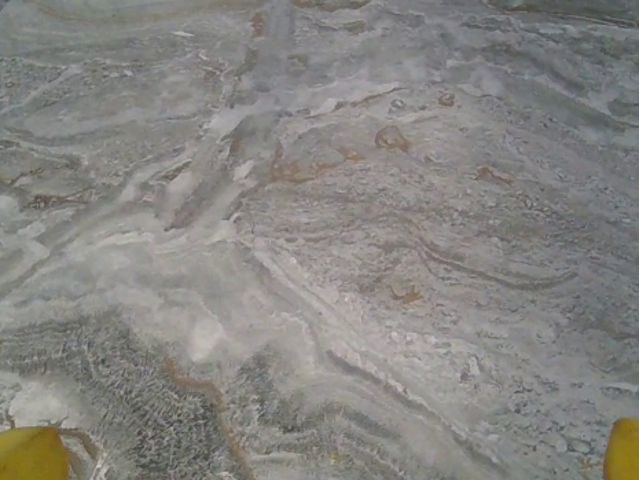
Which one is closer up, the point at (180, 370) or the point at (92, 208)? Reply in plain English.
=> That's the point at (180, 370).
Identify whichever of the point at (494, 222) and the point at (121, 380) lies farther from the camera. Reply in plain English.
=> That's the point at (494, 222).
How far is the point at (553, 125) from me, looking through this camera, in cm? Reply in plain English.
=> 21.8 cm, roughly.
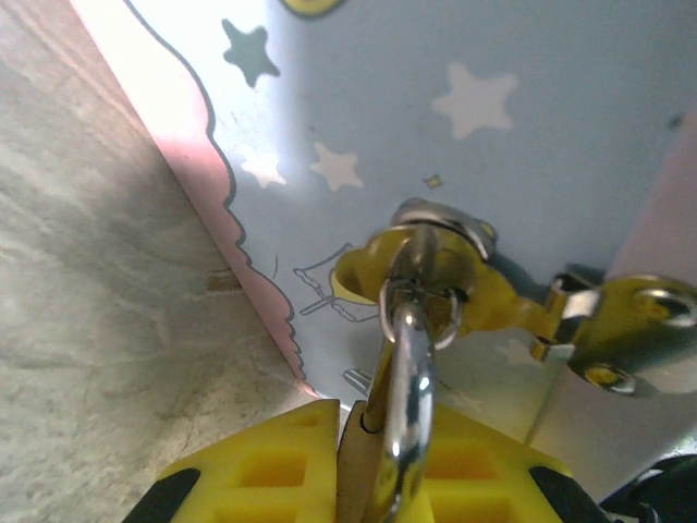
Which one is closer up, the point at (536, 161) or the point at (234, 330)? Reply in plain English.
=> That's the point at (536, 161).
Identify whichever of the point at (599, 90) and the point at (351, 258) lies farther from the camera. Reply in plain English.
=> That's the point at (351, 258).
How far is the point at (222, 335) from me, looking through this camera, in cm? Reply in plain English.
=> 8.7 cm, roughly.
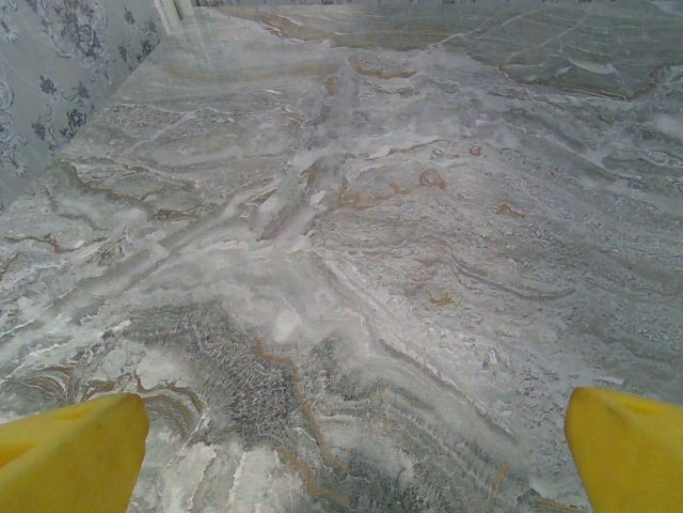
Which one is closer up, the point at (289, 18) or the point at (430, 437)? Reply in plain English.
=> That's the point at (430, 437).
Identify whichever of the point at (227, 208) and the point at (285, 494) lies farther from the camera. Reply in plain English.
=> That's the point at (227, 208).
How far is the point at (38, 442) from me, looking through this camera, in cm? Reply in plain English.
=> 6.9 cm, roughly.
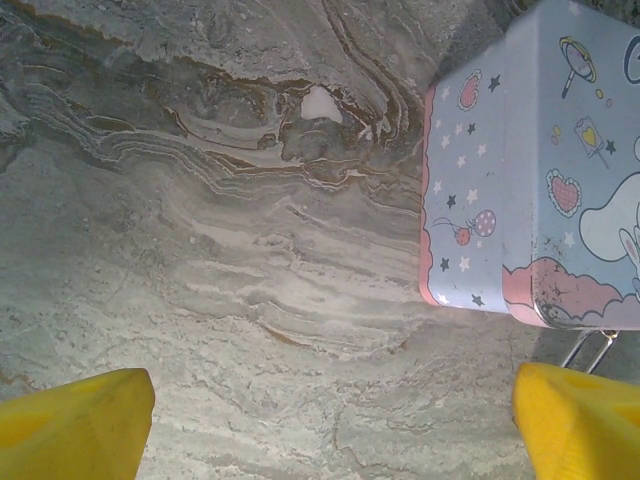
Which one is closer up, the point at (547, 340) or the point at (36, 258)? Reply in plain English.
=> That's the point at (36, 258).
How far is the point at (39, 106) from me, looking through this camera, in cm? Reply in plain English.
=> 15.1 cm, roughly.
